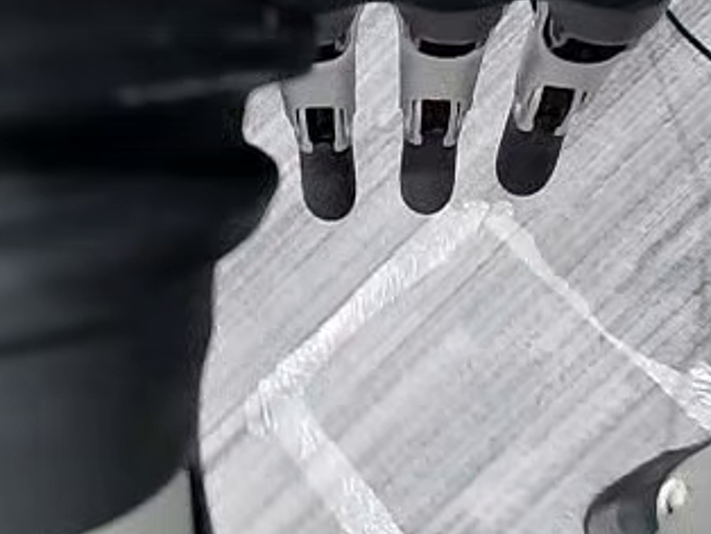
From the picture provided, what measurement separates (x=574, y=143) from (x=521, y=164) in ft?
1.438

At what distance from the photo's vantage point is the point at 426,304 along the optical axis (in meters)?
0.587

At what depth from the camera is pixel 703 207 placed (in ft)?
1.754

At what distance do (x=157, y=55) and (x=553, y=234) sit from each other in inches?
21.49

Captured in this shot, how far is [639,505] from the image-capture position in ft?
1.559

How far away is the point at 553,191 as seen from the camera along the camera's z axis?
0.571m

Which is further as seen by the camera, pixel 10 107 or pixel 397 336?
pixel 397 336

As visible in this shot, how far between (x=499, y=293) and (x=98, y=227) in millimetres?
537

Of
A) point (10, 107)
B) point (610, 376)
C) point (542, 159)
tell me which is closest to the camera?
point (10, 107)

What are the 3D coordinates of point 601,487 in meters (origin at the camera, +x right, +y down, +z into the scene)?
(0.189, 0.170, 0.524)

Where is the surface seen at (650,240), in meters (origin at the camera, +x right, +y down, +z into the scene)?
(0.239, -0.021, 0.542)

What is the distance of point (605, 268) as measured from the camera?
54.9cm

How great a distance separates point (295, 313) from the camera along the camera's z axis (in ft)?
2.045

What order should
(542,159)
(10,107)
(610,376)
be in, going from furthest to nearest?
1. (610,376)
2. (542,159)
3. (10,107)

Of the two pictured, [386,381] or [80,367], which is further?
[386,381]

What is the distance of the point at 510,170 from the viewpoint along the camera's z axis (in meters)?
0.171

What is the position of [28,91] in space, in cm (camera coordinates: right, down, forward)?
(-2.2, -1.2, 4.6)

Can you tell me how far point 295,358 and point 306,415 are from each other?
0.166ft

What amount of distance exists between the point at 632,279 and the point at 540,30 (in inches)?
18.18

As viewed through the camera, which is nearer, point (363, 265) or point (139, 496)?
point (139, 496)

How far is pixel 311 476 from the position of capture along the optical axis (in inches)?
23.39

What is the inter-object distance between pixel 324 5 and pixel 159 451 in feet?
0.180

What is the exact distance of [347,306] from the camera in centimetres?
60.9
